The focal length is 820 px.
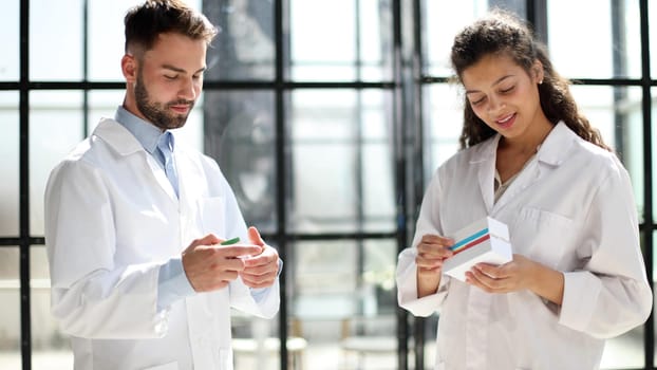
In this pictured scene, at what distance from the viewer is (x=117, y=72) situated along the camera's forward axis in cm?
258

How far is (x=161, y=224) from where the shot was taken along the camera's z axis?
178cm

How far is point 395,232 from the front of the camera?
2643 mm

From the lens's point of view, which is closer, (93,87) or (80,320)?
(80,320)

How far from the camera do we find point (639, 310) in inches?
71.0

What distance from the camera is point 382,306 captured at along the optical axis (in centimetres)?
264

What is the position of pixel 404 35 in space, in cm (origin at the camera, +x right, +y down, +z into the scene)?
(24, -48, 265)

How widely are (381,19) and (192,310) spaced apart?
126cm

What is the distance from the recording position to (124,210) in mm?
1726

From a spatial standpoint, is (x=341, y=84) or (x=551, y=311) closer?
(x=551, y=311)

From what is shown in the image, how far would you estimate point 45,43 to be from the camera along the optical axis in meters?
2.56

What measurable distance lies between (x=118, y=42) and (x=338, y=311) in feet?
3.61

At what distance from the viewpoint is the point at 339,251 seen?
8.67 ft

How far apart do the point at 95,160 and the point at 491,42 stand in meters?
0.93

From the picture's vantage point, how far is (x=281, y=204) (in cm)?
262

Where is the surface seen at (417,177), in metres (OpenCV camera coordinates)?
(0.29, -0.03, 2.64)

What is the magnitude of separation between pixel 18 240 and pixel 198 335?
3.36 feet

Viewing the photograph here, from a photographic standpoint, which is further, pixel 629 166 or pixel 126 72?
pixel 629 166

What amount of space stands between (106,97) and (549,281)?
1.50 m

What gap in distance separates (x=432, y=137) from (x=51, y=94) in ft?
4.01

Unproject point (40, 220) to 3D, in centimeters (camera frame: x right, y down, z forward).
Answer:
(-90, 11, 256)
